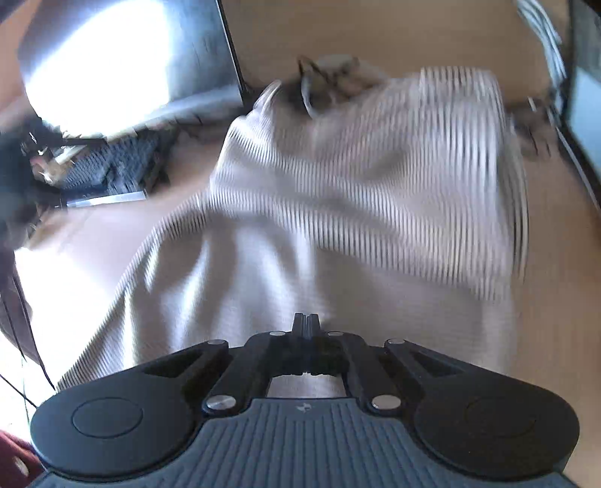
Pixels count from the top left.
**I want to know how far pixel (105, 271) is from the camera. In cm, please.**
26.4 cm.

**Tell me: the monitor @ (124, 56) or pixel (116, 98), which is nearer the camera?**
The monitor @ (124, 56).

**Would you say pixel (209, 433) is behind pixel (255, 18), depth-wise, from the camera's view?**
No.

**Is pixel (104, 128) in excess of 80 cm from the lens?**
No.

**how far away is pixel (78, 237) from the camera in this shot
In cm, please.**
34.7 cm.

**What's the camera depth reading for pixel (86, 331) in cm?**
21.1 cm.

